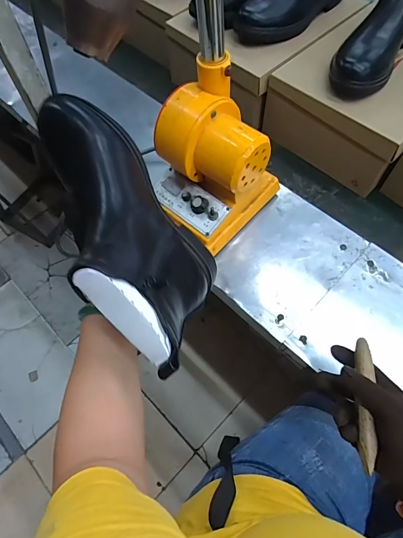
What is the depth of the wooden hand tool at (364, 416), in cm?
35.8
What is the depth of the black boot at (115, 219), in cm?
38.5
